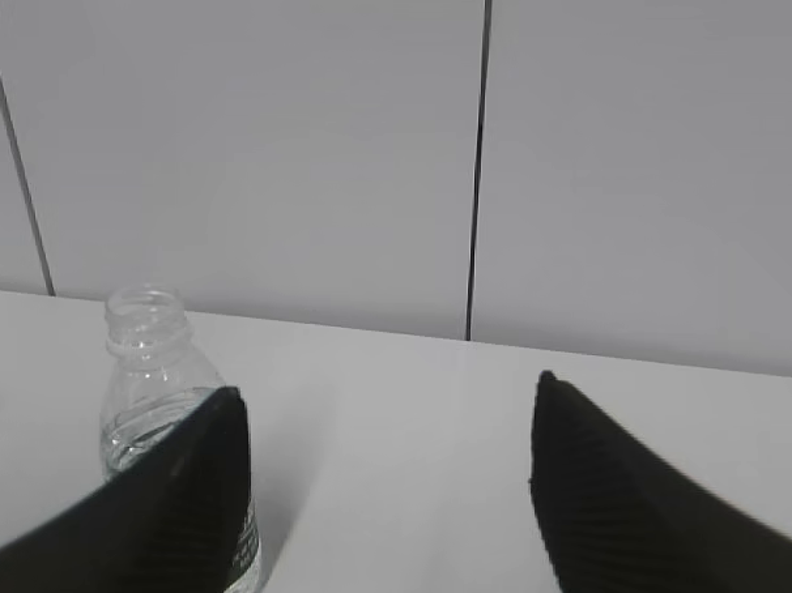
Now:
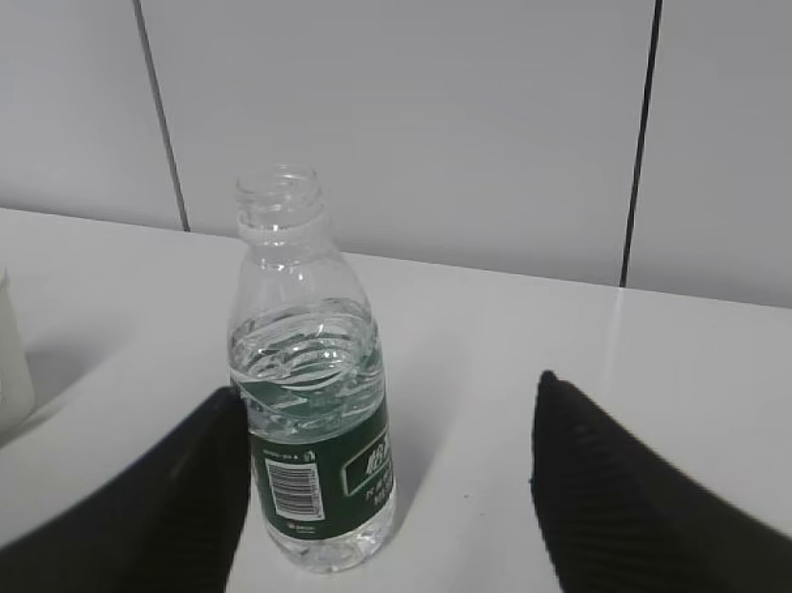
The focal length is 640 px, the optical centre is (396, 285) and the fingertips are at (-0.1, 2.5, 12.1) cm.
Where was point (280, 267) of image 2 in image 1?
[147, 375]
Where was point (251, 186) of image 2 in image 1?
[120, 310]
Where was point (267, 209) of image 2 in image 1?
[134, 330]
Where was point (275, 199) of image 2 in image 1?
[142, 321]
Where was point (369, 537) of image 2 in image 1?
out of view
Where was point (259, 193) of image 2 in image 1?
[127, 317]
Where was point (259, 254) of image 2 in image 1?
[127, 366]
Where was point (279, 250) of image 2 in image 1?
[145, 361]
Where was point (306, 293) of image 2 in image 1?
[171, 388]
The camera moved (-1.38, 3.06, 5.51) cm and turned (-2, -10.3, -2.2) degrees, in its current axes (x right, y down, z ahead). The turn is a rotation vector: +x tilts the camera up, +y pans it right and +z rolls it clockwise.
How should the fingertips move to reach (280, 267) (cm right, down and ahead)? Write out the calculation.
In image 1: (147, 375)
Lens distortion: small
Corrected for the turn = (147, 375) rotated by (2, 10.3, 2.2) degrees = (270, 341)
Disparity in y = 341 - 267 = 74 px
Pixels from centre = 341 - 285 = 56 px
Depth = (focal length × move down - pixels from centre × move ahead) / disparity = (640 × 3.06 - 56 × 5.51) / 74 = (1958.4 - 308.56) / 74 = 1649.84 / 74 = 22.3 cm
Right of the camera = (x - centre x) × depth / focal length = (280 - 396) × 22.3 / 640 = -4.0 cm
Down from the camera = (y - centre y) × depth / focal length = (267 - 285) × 22.3 / 640 = -0.6 cm
Offset = (right, down, depth) - fingertips = (-4.0, -0.6, 22.3) - (-0.1, 2.5, 12.1) = (-3.9, -3.1, 10.2) cm
Between the fingers? no
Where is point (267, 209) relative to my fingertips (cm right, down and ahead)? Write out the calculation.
In image 1: (134, 330)
Lens distortion: small
Corrected for the turn = (134, 330) rotated by (2, 10.3, 2.2) degrees = (260, 298)
Disparity in y = 298 - 209 = 89 px
Pixels from centre = 298 - 285 = 13 px
Depth = (focal length × move down - pixels from centre × move ahead) / disparity = (640 × 3.06 - 13 × 5.51) / 89 = (1958.4 - 71.63) / 89 = 1886.77 / 89 = 21.2 cm
Right of the camera = (x - centre x) × depth / focal length = (267 - 396) × 21.2 / 640 = -4.3 cm
Down from the camera = (y - centre y) × depth / focal length = (209 - 285) × 21.2 / 640 = -2.5 cm
Offset = (right, down, depth) - fingertips = (-4.3, -2.5, 21.2) - (-0.1, 2.5, 12.1) = (-4.2, -5.0, 9.1) cm
Between the fingers? no
